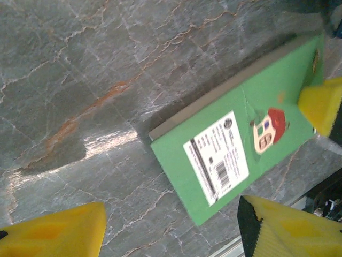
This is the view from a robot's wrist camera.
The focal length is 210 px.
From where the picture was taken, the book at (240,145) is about 15 centimetres away.
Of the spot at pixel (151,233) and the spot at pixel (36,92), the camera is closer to the spot at pixel (36,92).
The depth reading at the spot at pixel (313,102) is 14 centimetres.
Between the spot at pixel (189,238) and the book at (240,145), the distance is 10 centimetres.
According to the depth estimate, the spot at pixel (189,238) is 19 centimetres from the camera.
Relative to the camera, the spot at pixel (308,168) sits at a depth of 25 centimetres.
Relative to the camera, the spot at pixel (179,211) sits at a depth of 17 centimetres.
